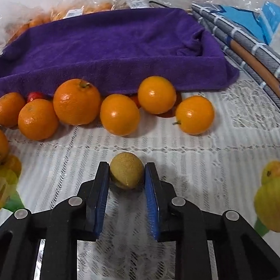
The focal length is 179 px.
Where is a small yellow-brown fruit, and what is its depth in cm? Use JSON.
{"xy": [126, 174], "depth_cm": 10.8}
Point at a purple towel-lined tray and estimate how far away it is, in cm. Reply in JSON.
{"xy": [109, 47], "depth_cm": 25.3}
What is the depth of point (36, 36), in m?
0.309
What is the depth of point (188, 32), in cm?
22.2
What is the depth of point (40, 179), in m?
0.131
